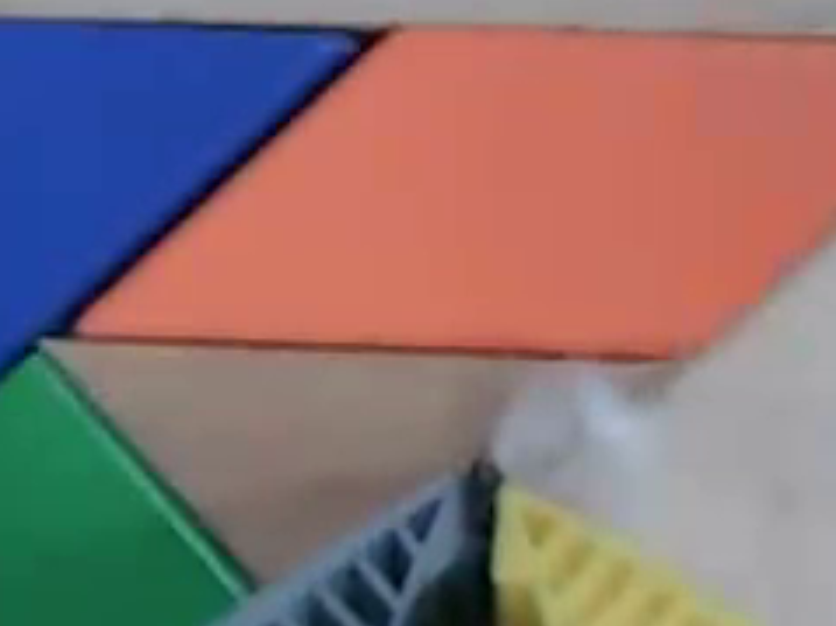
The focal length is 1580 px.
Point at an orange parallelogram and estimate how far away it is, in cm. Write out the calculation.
Position in the image: (494, 187)
Edges: (536, 351), (547, 29)
Size in pixels = √((547 − 536)² + (351 − 29)²) = 322 px
Physical size ≈ 2.5 cm
Depth = focal length × physical size / size in pixels = 1580 × 2.5 / 322 = 12.3 cm
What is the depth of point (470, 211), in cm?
12.3
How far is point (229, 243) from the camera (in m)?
0.12
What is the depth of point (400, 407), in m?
0.12
